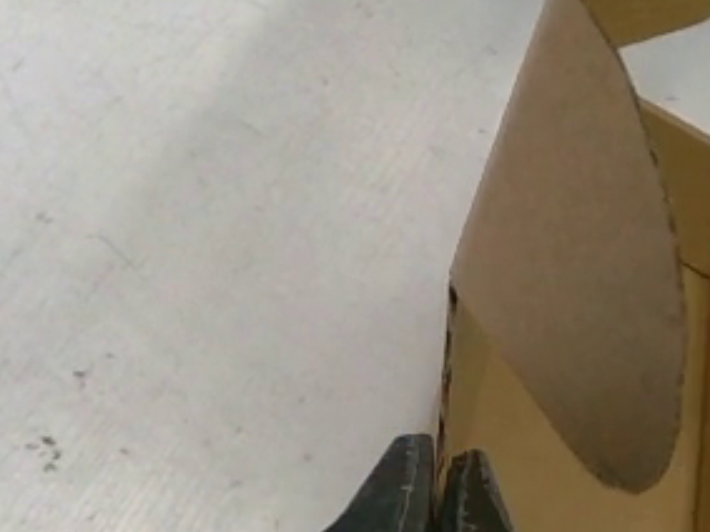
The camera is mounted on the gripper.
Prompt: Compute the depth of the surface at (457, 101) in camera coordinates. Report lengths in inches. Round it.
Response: 16

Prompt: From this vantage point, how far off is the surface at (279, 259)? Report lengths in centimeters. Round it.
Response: 36

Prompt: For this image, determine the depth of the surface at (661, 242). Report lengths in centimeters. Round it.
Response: 10

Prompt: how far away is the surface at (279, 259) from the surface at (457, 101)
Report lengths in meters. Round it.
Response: 0.10

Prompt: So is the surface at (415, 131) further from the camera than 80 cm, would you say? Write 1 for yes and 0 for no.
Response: 0

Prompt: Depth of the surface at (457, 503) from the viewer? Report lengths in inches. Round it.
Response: 4

